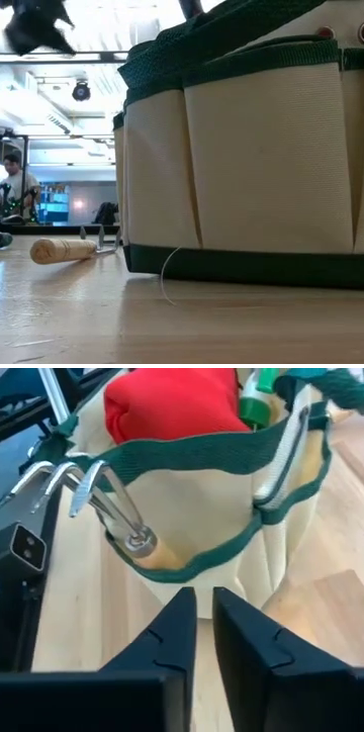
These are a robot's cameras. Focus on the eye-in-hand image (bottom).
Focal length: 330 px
(1) What's the depth of the metal rake @ (92, 477) in this frame, in m? Just the number.
Solution: 0.110
(2) Find the distance between the spot at pixel (26, 691) and the camera. Measure in m. Just the number.
Solution: 0.035
(3) What's the depth to the spot at pixel (15, 465), in m? Just the number.
Solution: 2.685
(4) Where along the depth axis is the spot at pixel (22, 446), counting from the camera, in m? Just the number.
Solution: 2.869
